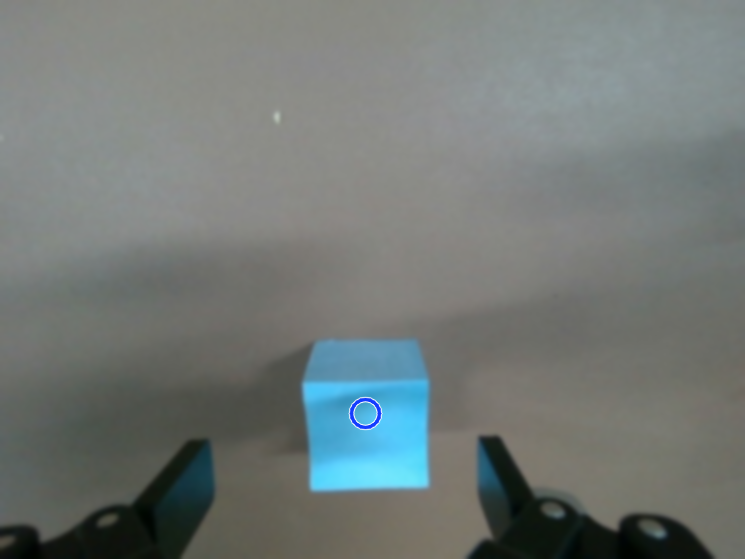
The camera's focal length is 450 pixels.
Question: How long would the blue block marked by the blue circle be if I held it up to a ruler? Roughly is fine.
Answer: around 8 cm

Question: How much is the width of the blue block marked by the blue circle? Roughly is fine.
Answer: around 6 cm

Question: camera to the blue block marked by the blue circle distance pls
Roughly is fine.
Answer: around 21 cm

